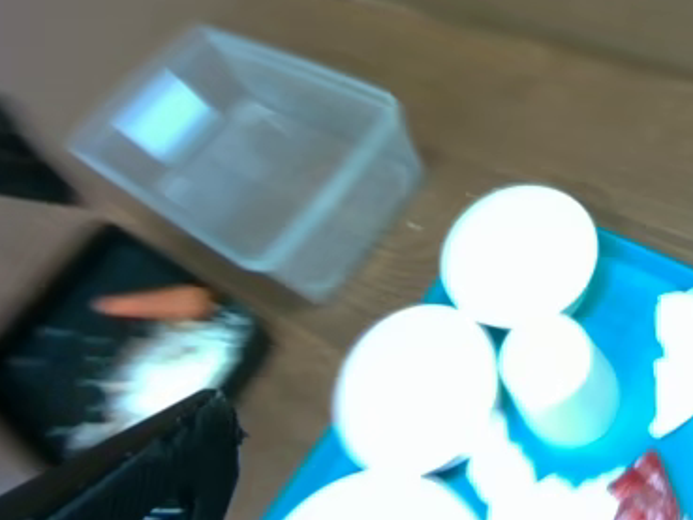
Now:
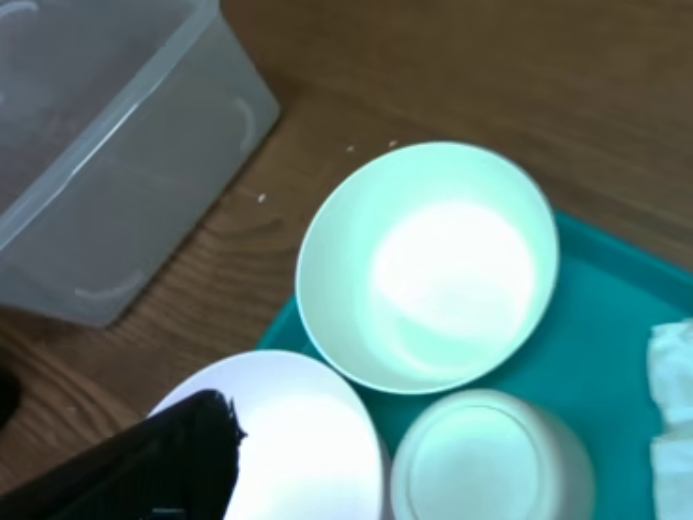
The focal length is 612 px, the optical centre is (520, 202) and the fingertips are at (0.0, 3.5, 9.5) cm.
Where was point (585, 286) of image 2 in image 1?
[617, 274]
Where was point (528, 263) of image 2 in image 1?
[580, 258]
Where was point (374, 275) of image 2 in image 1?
[485, 266]
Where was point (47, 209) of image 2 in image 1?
[305, 232]
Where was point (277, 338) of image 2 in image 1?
[429, 298]
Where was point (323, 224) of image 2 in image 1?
[454, 236]
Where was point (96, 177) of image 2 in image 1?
[333, 211]
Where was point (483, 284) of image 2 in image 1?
[552, 271]
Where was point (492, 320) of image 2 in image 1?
[558, 291]
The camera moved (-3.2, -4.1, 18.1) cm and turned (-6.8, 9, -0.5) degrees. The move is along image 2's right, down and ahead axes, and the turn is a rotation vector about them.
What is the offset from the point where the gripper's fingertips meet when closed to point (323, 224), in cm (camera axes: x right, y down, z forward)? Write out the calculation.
In image 1: (454, 236)
Lens distortion: small
With the camera's turn undone = (454, 236) rotated by (6.8, -9, 0.5) degrees = (354, 162)
Shift in y = 162 − 224 = -62 px
Pixels from centre = 162 − 202 = -40 px
Depth = (focal length × move down − pixels from centre × move ahead) ÷ shift = (612 × (-4.1) − (-40) × 18.1) ÷ (-62) = (-2509.2 − (-724)) ÷ (-62) = -1785.2 ÷ (-62) = 28.8 cm
Right of the camera = (x − centre x) × depth ÷ focal length = (323 − 520) × 28.8 ÷ 612 = -9.3 cm
Down from the camera = (y − centre y) × depth ÷ focal length = (224 − 202) × 28.8 ÷ 612 = 1.0 cm
Offset = (right, down, depth) − fingertips = (-9.3, 1.0, 28.8) − (0.0, 3.5, 9.5) = (-9.3, -2.5, 19.3) cm
Would closing now pinch that exact spot? no
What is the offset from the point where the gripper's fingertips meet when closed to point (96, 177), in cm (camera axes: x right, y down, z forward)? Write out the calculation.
In image 1: (333, 211)
Lens distortion: small
With the camera's turn undone = (333, 211) rotated by (6.8, -9, 0.5) degrees = (220, 134)
Shift in x = 220 − 96 = 124 px
Pixels from centre = 220 − 520 = -300 px
Depth = (focal length × move right − pixels from centre × move ahead) ÷ shift = (612 × (-3.2) − (-300) × 18.1) ÷ 124 = (-1958.4 − (-5430)) ÷ 124 = 3471.6 ÷ 124 = 28.0 cm
Right of the camera ≈ -19.7 cm
Down from the camera ≈ -1.1 cm
Offset = (right, down, depth) − fingertips = (-19.7, -1.1, 28.0) − (0.0, 3.5, 9.5) = (-19.7, -4.6, 18.5) cm
Would closing now pinch that exact spot? no
